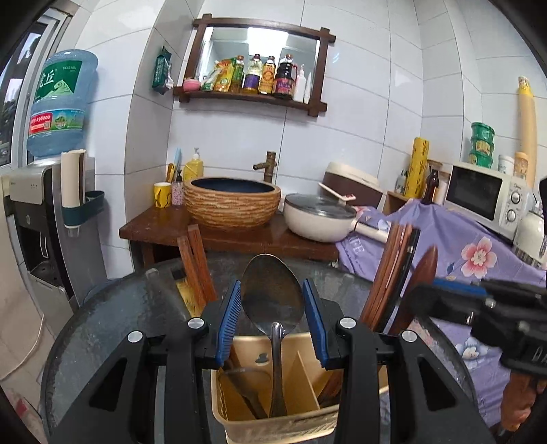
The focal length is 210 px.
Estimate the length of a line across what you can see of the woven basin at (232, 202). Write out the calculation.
True span ≈ 33.9 cm
Edge pixels: (183, 200), (277, 208)
Span in the image = √((277 − 183)² + (208 − 200)²) = 94 px
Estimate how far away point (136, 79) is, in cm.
47.4
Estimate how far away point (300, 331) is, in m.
0.345
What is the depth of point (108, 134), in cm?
52.6
